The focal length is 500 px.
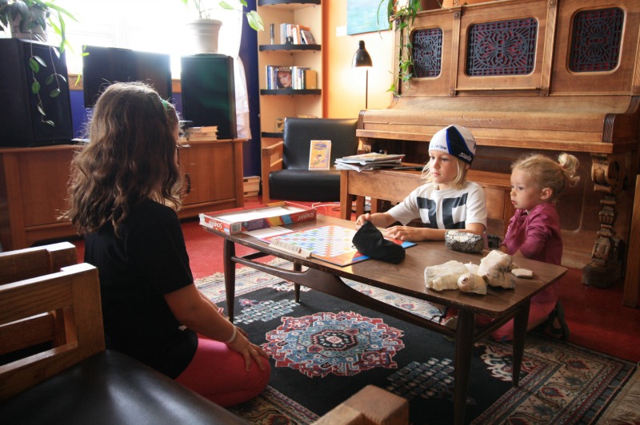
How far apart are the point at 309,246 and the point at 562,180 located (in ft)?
3.47

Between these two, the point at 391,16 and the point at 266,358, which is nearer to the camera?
the point at 266,358

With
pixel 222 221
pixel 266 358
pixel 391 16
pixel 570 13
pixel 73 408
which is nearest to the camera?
pixel 73 408

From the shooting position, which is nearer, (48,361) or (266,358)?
(48,361)

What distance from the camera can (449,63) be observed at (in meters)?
3.27

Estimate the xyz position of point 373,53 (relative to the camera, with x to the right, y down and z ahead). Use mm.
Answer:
(479, -1431, 4473)

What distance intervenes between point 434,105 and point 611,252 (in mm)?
1391

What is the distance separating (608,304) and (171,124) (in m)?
2.12

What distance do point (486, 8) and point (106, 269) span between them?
9.13 feet

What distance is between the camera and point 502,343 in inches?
74.2

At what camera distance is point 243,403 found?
1.49 m

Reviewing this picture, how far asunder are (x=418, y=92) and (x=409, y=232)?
201cm

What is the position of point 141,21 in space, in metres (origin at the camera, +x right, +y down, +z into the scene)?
(-1.59, -1.69, 4.41)

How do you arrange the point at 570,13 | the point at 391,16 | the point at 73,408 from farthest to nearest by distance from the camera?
the point at 391,16 → the point at 570,13 → the point at 73,408

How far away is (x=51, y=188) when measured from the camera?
316 centimetres

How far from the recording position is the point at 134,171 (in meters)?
1.12

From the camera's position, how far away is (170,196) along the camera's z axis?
1.22 metres

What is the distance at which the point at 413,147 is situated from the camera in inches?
141

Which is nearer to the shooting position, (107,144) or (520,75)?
(107,144)

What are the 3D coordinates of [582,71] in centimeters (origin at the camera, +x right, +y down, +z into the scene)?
(144, -78, 273)

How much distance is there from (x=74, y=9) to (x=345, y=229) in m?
3.48

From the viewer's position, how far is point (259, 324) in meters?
2.05

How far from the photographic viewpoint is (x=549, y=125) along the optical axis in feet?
8.57
